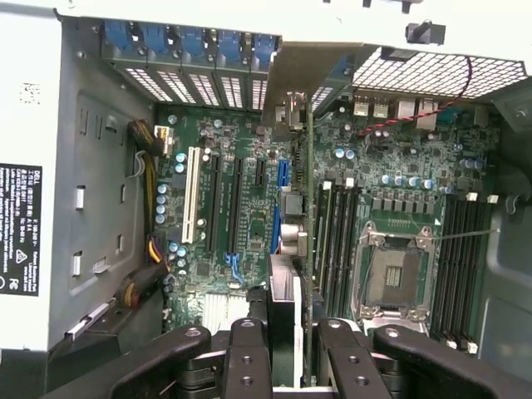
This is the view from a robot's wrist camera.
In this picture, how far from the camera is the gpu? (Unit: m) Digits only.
0.117
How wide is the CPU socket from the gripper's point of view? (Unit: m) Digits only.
0.077
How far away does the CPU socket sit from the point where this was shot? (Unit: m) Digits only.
0.316
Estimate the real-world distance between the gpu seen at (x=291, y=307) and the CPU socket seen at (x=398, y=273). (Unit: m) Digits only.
0.234
